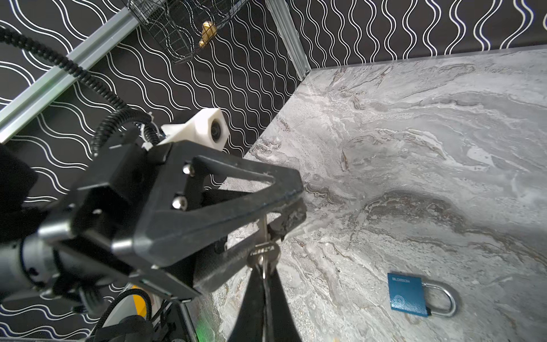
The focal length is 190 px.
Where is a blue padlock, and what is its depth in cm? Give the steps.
Position in the image: (407, 296)
Edge pixels: (417, 314), (424, 280)
Size in pixels = √((424 - 417)² + (314 - 280)²) = 35 px
True size ≈ 3.9 cm
Depth = focal length · true size / size in pixels = 190 · 3.9 / 35 = 21.2 cm
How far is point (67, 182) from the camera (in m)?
0.402
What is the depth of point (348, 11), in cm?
49.9
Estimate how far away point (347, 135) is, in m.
0.424
